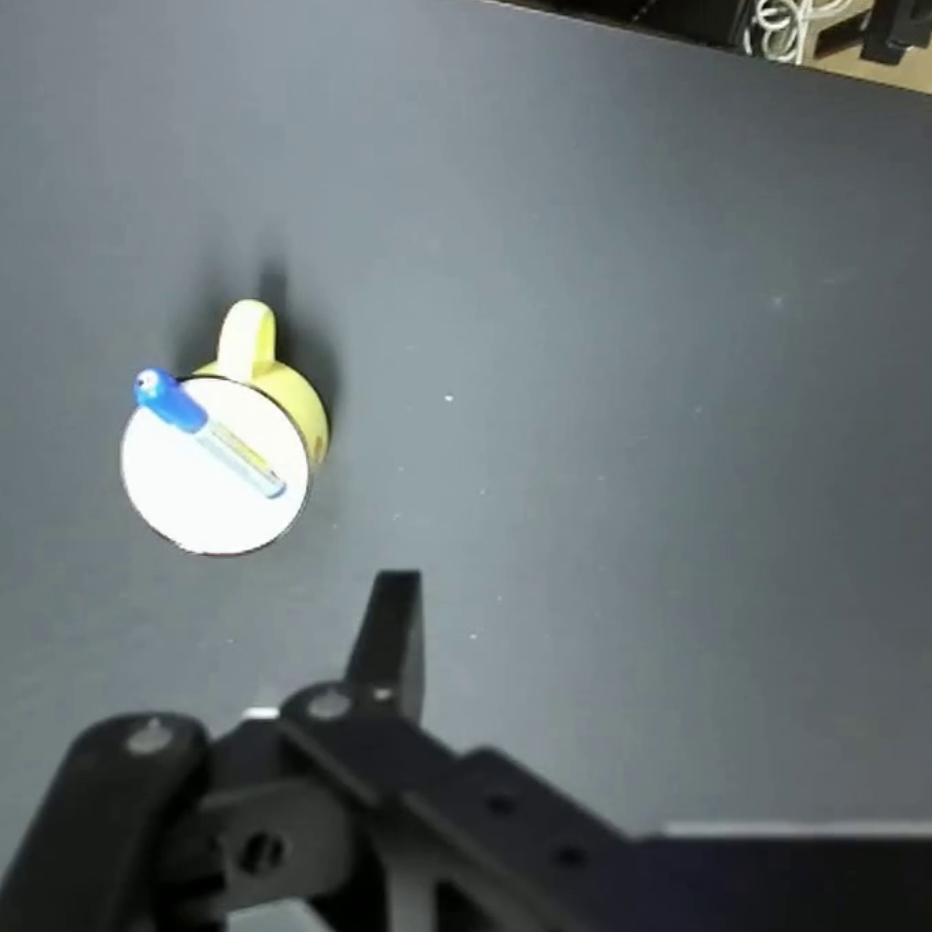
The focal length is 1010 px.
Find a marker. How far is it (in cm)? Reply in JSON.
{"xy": [159, 394], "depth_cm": 47.2}
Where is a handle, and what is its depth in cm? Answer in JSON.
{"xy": [246, 336], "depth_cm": 50.8}
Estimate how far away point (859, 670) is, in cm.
64.2
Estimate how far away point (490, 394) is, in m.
0.585
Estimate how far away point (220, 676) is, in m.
0.641
